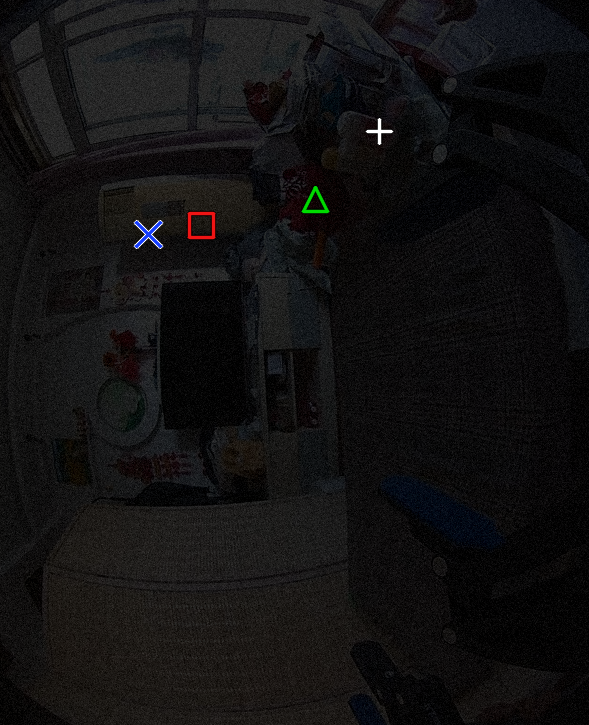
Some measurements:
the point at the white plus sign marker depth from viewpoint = 37.0 cm
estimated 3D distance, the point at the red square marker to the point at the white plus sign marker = 174.9 cm
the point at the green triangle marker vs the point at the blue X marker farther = the point at the blue X marker
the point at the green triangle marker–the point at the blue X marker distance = 169.6 cm
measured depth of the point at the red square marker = 181.1 cm
